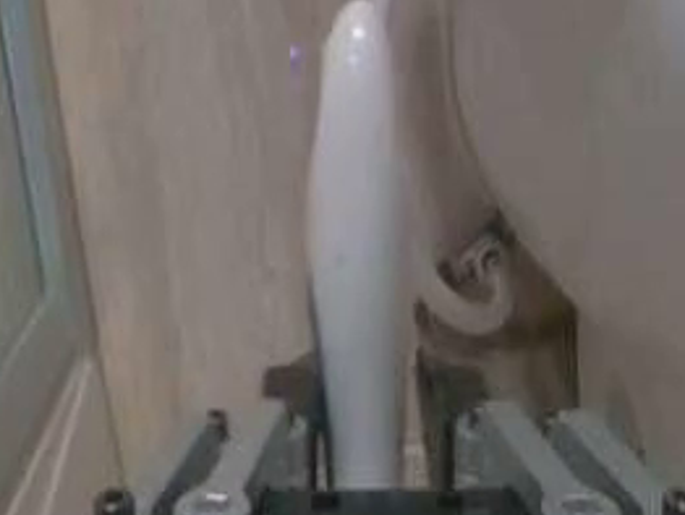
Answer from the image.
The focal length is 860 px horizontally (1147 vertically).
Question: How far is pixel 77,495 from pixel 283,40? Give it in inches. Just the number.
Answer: 12.6

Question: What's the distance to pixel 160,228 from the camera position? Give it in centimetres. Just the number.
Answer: 68.5

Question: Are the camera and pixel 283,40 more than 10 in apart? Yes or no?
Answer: Yes

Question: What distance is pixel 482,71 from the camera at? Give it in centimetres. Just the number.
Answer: 50.2

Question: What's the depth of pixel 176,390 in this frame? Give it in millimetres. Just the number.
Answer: 708

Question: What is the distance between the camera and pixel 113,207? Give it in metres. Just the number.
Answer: 0.681

